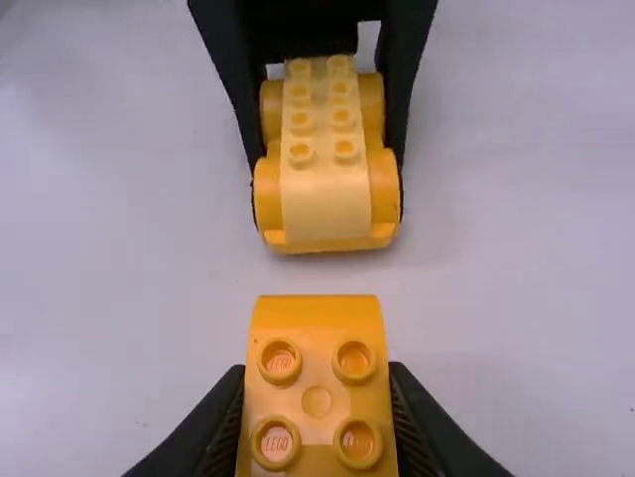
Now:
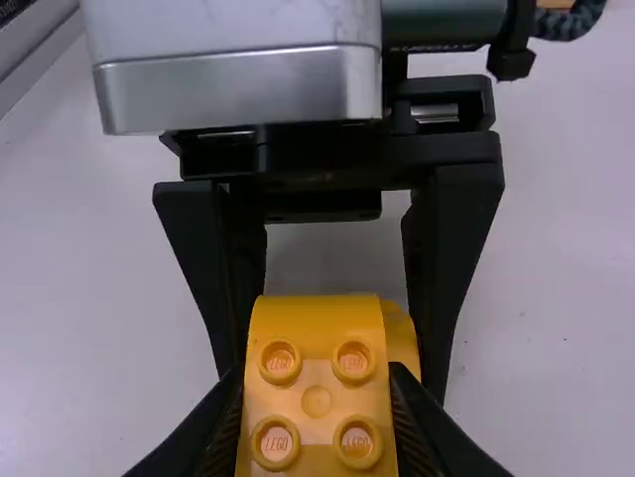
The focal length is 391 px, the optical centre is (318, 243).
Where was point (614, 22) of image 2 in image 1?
out of view
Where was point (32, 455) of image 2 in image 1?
[64, 196]
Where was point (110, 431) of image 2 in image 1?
[116, 180]
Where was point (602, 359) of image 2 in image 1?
[461, 105]
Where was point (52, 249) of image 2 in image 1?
[56, 95]
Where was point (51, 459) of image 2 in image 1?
[77, 197]
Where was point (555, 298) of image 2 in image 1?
[433, 78]
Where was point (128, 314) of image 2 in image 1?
[121, 122]
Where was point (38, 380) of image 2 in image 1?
[60, 162]
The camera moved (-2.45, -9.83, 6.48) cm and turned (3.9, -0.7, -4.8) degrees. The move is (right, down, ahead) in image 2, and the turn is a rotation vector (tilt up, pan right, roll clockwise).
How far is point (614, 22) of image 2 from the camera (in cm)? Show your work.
In image 1: out of view, so can't triangulate
Depth ≈ 31.8 cm
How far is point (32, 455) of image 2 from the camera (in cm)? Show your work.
In image 1: (64, 196)
Lens distortion: small
With the camera's turn undone = (64, 196) rotated by (-3.9, 0.7, 4.8) degrees = (76, 203)
Shift in y = 203 - 455 = -252 px
Pixels from centre = 203 - 243 = -40 px
Depth = (focal length · move down - pixels from centre · move ahead) / shift = (391 · (-9.83) - (-40) · 6.48) / (-252) = (-3843.53 - (-259.2)) / (-252) = -3584.33 / (-252) = 14.2 cm
